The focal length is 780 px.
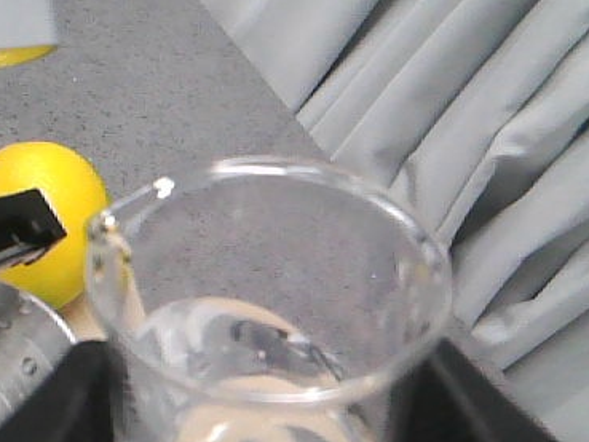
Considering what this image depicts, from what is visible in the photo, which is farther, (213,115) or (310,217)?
(213,115)

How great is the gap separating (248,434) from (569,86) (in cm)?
51.7

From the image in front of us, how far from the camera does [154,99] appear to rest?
601mm

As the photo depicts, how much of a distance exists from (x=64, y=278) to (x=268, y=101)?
0.391m

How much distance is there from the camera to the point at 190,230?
0.118 meters

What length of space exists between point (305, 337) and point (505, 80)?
505 millimetres

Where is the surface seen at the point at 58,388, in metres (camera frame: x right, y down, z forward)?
(-0.029, 0.021, 0.096)

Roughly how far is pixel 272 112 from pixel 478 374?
612mm

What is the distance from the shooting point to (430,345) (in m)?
0.104

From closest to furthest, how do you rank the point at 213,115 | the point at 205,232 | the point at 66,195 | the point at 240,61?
the point at 205,232, the point at 66,195, the point at 213,115, the point at 240,61

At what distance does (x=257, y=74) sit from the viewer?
0.734 metres

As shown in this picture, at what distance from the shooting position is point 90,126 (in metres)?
0.532

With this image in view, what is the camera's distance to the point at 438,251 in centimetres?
10.7

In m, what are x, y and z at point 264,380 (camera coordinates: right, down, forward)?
(-0.005, 0.026, 0.131)

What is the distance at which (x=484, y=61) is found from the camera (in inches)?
24.96

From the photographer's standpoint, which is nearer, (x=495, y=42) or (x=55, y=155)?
(x=55, y=155)

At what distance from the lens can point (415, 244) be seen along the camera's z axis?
111mm

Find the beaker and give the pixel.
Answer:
[270, 363]
